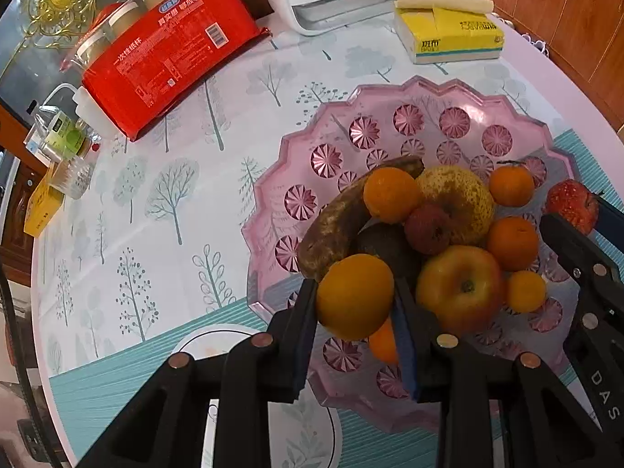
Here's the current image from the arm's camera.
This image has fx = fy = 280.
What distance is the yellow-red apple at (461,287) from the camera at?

Roughly 170 mm.

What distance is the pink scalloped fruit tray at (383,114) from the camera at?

Roughly 237 mm.

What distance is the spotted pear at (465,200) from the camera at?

Roughly 187 mm.

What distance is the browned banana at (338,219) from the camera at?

Roughly 197 mm.

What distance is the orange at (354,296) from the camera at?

Roughly 101 mm.

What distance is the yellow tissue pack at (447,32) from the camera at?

Roughly 276 mm.

